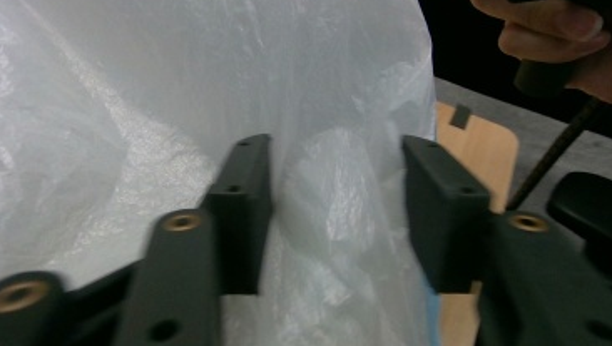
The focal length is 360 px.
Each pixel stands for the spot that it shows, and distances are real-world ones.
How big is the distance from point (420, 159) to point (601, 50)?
14.3 cm

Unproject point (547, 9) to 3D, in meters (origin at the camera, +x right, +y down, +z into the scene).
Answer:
(0.102, -0.069, 0.150)

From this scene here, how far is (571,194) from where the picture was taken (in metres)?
0.386

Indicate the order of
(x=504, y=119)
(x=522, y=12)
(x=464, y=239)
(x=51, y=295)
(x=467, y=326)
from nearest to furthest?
(x=51, y=295), (x=464, y=239), (x=522, y=12), (x=467, y=326), (x=504, y=119)

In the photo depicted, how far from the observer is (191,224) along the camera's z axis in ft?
0.241

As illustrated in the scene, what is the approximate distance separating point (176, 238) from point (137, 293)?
0.014 metres

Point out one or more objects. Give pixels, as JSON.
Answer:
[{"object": "bag", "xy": [169, 76]}]

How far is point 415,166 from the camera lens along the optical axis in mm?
94

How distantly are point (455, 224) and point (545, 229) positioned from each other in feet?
0.055

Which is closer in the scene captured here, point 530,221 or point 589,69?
point 530,221

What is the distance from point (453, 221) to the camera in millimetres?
77

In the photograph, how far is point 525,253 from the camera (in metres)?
0.062

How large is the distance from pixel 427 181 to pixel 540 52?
0.128 meters

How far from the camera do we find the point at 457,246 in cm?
7.9

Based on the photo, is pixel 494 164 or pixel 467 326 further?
pixel 494 164

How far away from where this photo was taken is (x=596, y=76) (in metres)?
0.172

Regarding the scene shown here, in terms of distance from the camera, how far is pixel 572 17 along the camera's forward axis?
14.5 centimetres

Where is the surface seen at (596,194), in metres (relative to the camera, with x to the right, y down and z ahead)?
(0.316, 0.024, 0.385)
